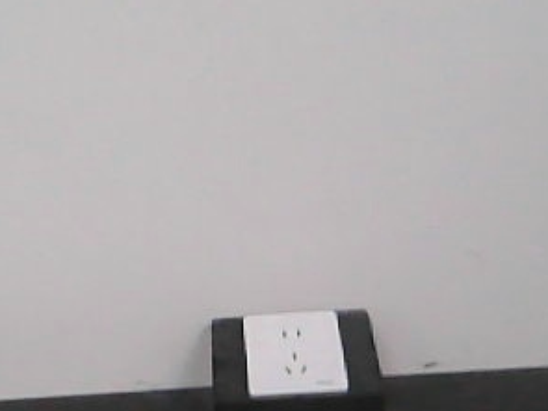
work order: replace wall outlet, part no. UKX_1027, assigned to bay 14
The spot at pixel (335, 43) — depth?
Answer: about 81.4cm
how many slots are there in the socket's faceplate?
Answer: there are five slots.
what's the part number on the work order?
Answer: UKX_1027
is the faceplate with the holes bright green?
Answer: no, it's white
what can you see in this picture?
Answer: a white power socket set in a dark housing, in front of a plain light grey wall.
